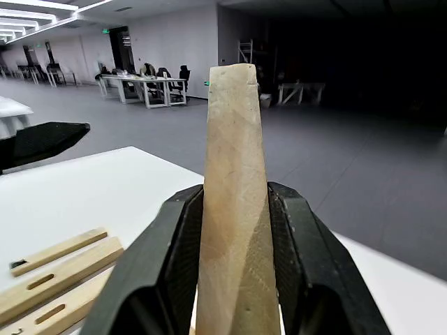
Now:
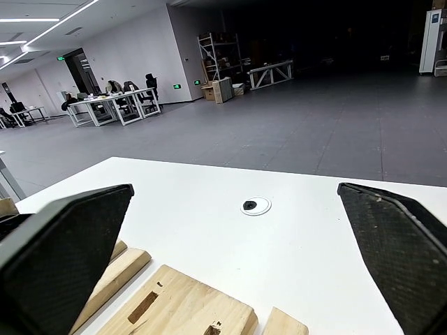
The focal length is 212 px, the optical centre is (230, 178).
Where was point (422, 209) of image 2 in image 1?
on the gripper
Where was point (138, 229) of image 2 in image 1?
hidden
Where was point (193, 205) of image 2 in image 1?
hidden
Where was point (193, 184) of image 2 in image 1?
hidden
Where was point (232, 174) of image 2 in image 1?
hidden
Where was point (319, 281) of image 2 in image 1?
out of view
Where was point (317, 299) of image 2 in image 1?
out of view
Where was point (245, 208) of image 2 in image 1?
hidden
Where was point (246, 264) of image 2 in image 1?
hidden
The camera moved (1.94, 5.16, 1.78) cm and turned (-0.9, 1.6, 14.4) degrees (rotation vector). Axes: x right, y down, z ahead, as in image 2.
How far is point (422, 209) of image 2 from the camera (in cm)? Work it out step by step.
Match in image 1: it moves with the camera, so can't triangulate
Depth by eye ≈ 6.0 cm
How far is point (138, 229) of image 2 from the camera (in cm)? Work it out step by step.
Match in image 1: hidden, so can't triangulate
Depth by eye ≈ 41.4 cm
